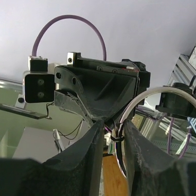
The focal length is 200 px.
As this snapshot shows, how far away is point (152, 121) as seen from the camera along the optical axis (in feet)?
2.914

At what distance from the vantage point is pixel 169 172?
3.3 centimetres

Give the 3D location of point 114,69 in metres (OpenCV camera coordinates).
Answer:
(0.019, -0.032, 0.226)

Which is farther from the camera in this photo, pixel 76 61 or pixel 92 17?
pixel 92 17

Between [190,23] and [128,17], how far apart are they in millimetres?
224

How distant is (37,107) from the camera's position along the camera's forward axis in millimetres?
909

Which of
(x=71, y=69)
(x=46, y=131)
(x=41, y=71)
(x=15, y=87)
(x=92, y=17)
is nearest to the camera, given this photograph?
(x=71, y=69)

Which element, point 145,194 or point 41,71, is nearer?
point 145,194

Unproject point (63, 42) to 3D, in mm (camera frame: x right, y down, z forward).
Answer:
(-125, -202, 749)

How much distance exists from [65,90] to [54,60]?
56.8cm

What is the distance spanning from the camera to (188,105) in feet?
1.571

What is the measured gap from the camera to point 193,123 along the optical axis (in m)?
0.587

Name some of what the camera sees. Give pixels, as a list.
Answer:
- silver keyring (164, 92)

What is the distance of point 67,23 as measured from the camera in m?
0.709

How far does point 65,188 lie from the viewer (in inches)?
1.80

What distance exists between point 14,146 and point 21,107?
2288mm

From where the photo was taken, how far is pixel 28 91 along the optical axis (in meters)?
0.272

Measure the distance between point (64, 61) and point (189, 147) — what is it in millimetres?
538
